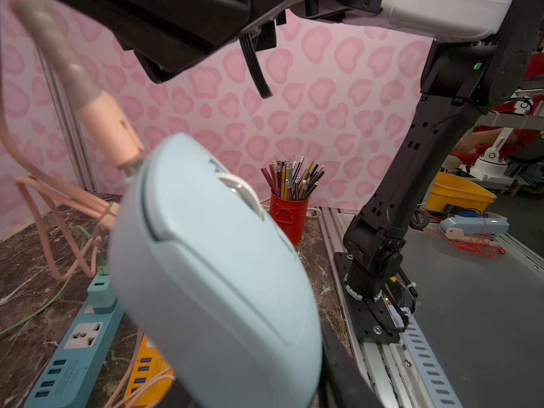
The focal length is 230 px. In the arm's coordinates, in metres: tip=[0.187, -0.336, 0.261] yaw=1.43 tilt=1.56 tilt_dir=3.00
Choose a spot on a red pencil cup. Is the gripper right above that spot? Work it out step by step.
Red pencil cup: pixel (287, 212)
Going straight down, the gripper lands: below the picture
Gap right in the picture ~ 0.056 m
Gap up in the picture ~ 0.389 m
Picture right, in the arm's axes = (cos(yaw), sin(yaw)) = (cos(1.43), sin(1.43)) = (0.140, 0.990)
Picture up, in the arm's axes = (-sin(yaw), cos(yaw)) = (-0.990, 0.140)
Move = gap right * picture right + gap up * picture up = 0.056 * (0.140, 0.990) + 0.389 * (-0.990, 0.140) = (-0.377, 0.110) m
New position = tip + move = (0.187, -0.336) + (-0.377, 0.110) = (-0.190, -0.226) m
Distance to move = sqrt((-0.377)**2 + 0.110**2) = 0.393 m
Lined up (within 0.02 m)? 0.393 >= 0.02, so no
